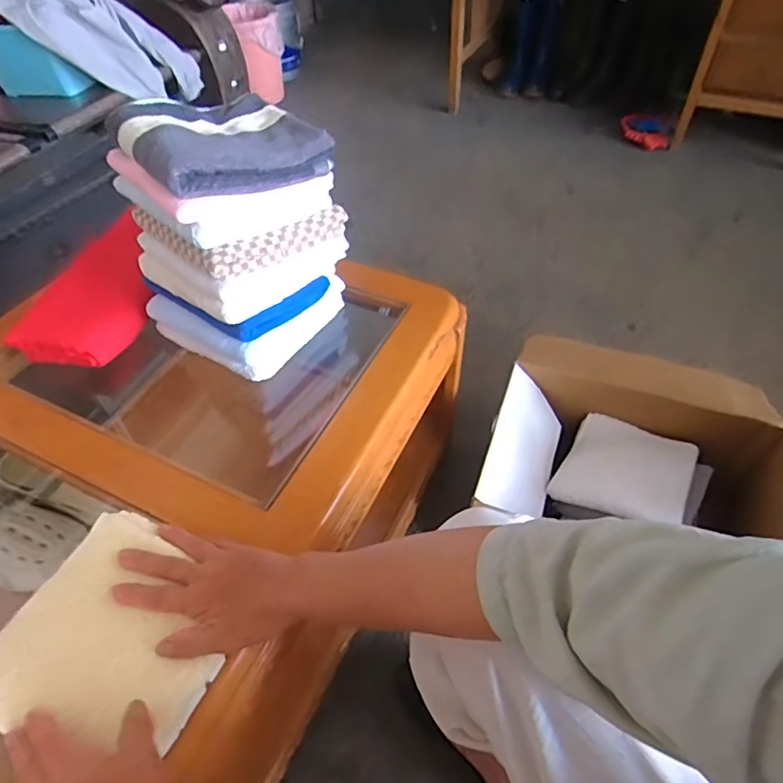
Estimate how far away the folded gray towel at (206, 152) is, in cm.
56.8
